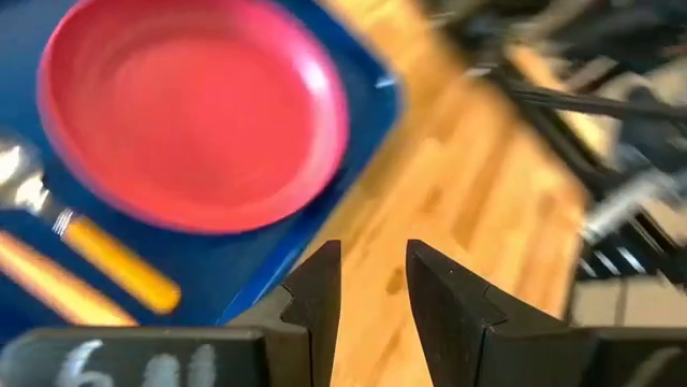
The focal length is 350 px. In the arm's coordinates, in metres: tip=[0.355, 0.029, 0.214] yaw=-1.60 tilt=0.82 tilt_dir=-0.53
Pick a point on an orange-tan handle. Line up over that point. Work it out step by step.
Orange-tan handle: at (62, 291)
Spot straight below the gripper: (236, 299)
Offset right in the image ≈ -0.122 m
Offset up in the image ≈ 0.000 m
Image right, in the arm's axes = (cos(yaw), sin(yaw)) = (cos(-1.60), sin(-1.60)) = (-0.029, -1.000)
Image up, in the arm's axes = (-sin(yaw), cos(yaw)) = (1.000, -0.029)
Move = offset right × image right + offset up × image up = -0.122 × (-0.029, -1.000) + 0.000 × (1.000, -0.029) = (0.004, 0.122) m
New position = tip + move = (0.355, 0.029) + (0.004, 0.122) = (0.359, 0.151) m
Length of the move = √(0.004² + 0.122²) = 0.122 m
Lined up already (within 0.02 m)? 0.122 ≥ 0.02, so no
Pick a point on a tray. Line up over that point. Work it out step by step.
Tray: at (228, 268)
Spot straight below the gripper: (236, 299)
Offset right in the image ≈ -0.010 m
Offset up in the image ≈ 0.026 m
Image right, in the arm's axes = (cos(yaw), sin(yaw)) = (cos(-1.60), sin(-1.60)) = (-0.029, -1.000)
Image up, in the arm's axes = (-sin(yaw), cos(yaw)) = (1.000, -0.029)
Move = offset right × image right + offset up × image up = -0.010 × (-0.029, -1.000) + 0.026 × (1.000, -0.029) = (0.026, 0.009) m
New position = tip + move = (0.355, 0.029) + (0.026, 0.009) = (0.381, 0.038) m
Length of the move = √(0.026² + 0.009²) = 0.028 m
Lined up already (within 0.02 m)? 0.028 ≥ 0.02, so no
